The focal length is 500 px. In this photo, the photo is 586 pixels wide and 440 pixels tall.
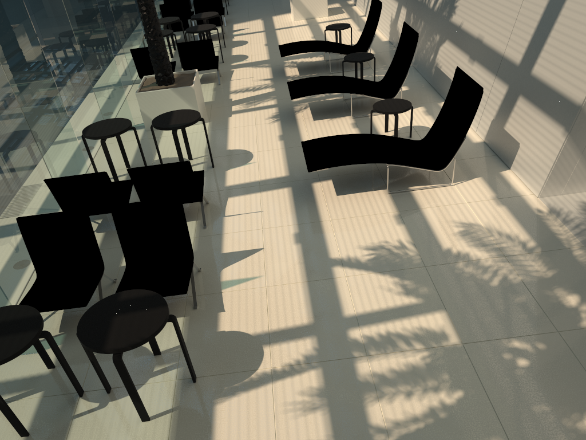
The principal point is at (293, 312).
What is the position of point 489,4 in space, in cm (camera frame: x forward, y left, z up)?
(719, -282, 444)

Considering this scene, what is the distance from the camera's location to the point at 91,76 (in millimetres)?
8366

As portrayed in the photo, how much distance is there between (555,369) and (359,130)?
529 cm

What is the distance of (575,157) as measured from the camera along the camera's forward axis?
18.3 ft

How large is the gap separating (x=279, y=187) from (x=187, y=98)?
3.10 metres

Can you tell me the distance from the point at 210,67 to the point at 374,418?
9103mm

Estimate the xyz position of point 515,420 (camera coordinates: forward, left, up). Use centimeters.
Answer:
(364, -162, -78)

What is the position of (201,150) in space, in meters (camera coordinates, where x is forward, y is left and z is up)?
(7.92, 1.45, 2.57)

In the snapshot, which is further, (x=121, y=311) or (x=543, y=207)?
(x=543, y=207)

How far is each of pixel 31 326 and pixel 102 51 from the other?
628 centimetres

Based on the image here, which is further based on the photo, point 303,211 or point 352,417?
point 303,211

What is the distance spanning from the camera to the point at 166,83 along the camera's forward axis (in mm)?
8681

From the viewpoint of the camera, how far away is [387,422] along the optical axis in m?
3.73

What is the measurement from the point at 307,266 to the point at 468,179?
8.73 ft

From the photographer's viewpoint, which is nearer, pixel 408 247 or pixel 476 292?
pixel 476 292

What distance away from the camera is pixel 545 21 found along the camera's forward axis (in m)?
5.87

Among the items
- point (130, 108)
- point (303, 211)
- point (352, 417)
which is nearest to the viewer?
point (352, 417)

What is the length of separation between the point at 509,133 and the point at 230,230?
3.87 m

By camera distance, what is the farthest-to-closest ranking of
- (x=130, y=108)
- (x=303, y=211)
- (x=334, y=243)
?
(x=130, y=108)
(x=303, y=211)
(x=334, y=243)

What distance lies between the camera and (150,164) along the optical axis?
25.3 ft

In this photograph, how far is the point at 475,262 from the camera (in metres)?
5.08

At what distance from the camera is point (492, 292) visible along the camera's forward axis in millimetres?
4712

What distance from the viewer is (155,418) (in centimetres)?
397
